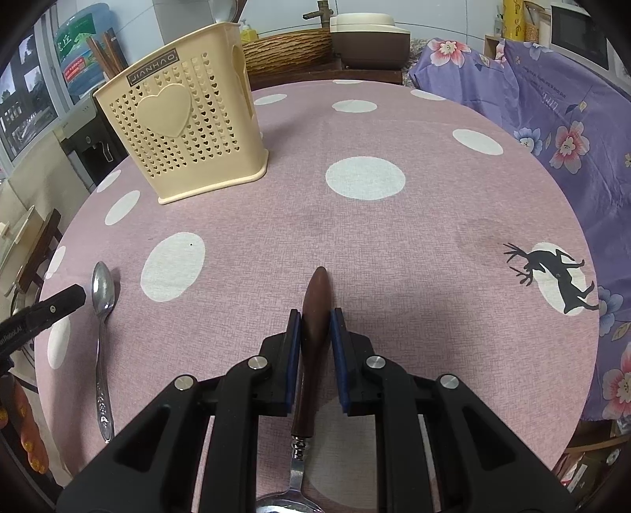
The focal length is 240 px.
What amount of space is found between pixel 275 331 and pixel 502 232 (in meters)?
0.18

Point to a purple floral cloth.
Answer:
(559,130)

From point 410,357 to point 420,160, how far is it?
192mm

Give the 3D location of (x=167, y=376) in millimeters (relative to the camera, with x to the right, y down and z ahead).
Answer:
(-95, 78, 120)

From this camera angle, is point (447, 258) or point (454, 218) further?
point (454, 218)

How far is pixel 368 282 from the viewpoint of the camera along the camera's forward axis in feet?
0.47

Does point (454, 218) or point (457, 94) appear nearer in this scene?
point (454, 218)

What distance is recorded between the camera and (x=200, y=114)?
164mm

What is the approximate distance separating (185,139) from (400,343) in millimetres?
233

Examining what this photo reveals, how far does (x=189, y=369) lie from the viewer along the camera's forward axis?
12.2 cm

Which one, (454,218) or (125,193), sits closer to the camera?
(454,218)

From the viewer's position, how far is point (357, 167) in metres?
0.22

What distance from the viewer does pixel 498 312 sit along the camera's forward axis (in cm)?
11.6

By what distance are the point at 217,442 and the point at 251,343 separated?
90mm

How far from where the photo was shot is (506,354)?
0.327 ft

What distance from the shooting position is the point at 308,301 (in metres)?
0.13

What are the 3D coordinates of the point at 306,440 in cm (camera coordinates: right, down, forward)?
(-0.4, 9.0, 9.2)

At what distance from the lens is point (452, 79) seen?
463 mm
